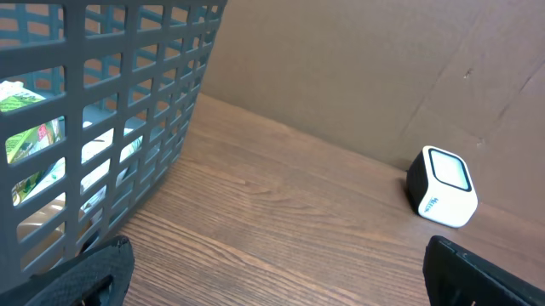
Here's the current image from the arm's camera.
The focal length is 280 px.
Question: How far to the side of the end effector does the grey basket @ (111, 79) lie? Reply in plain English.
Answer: With respect to the gripper tips, the lateral displacement of the grey basket is 8.4 cm left.

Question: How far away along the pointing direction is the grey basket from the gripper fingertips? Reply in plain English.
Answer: The fingertips would draw even with the grey basket after a forward move of 7.4 cm.

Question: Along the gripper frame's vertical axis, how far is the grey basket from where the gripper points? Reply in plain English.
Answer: The TCP, moving up or down in the tool frame to center on the grey basket, needs to go 4.4 cm up.

